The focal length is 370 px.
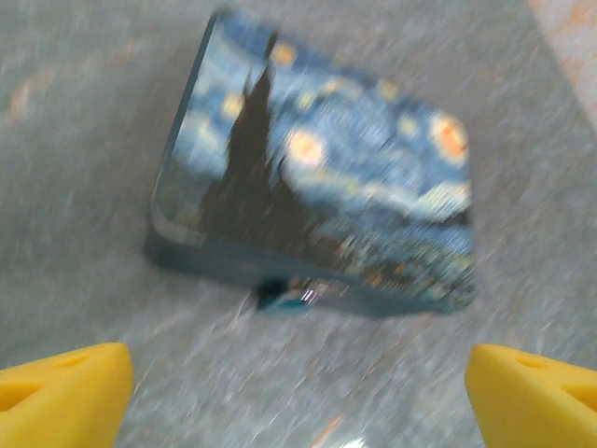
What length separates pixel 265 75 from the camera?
18.3 cm

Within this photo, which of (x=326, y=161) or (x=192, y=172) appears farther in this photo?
(x=326, y=161)

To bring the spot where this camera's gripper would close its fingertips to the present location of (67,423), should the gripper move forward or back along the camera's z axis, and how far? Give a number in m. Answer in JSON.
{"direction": "back", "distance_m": 0.024}

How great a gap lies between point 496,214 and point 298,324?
0.789 ft

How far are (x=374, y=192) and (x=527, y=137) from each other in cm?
33.8

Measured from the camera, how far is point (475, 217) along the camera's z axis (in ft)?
1.11

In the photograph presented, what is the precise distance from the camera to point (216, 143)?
16.0 centimetres

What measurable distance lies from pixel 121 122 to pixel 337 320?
185 millimetres

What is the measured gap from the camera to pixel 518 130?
0.42m

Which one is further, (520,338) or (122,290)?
(520,338)

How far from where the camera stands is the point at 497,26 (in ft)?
1.58

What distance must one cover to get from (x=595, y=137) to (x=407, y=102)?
1.461 feet

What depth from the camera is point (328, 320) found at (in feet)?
0.79

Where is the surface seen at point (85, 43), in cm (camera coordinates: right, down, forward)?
(-13.1, -11.4, 22.8)

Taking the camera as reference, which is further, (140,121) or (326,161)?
(140,121)

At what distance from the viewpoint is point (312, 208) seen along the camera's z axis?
0.562ft

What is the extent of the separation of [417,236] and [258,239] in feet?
0.30

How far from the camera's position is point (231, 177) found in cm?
15.9

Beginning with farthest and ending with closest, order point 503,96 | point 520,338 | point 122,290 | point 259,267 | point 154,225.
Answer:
point 503,96 → point 520,338 → point 122,290 → point 259,267 → point 154,225

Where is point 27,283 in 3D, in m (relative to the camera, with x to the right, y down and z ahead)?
(-0.130, 0.028, 0.177)

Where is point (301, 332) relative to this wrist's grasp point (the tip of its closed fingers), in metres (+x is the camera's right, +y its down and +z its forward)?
(0.004, 0.033, 0.137)

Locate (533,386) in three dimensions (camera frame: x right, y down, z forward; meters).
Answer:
(0.046, 0.031, 0.069)

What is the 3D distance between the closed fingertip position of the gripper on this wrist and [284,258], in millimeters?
67

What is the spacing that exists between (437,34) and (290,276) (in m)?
0.37

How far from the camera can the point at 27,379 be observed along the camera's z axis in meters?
0.07

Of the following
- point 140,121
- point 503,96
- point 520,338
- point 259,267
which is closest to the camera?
point 259,267

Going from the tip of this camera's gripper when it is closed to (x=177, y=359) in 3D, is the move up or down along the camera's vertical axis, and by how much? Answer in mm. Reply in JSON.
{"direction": "down", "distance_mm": 37}
